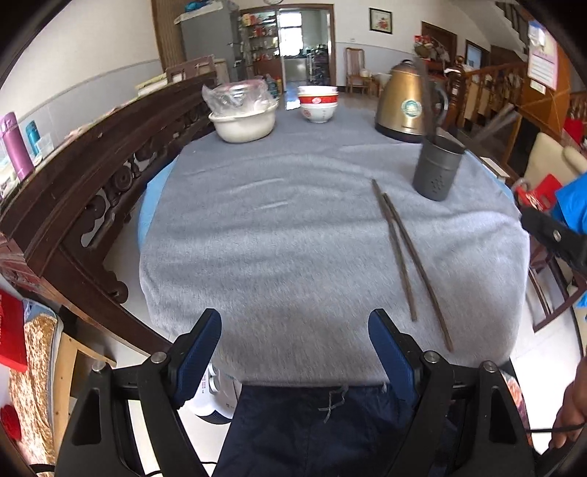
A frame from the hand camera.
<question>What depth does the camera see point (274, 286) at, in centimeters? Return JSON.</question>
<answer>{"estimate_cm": 24.1}</answer>
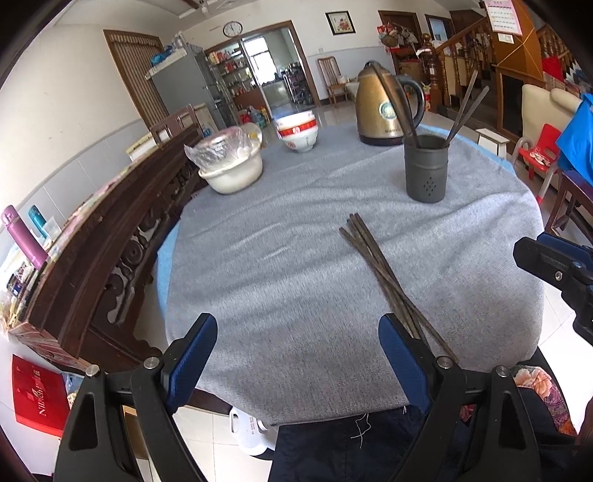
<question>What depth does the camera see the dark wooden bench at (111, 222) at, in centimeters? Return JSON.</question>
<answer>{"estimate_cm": 36.3}</answer>
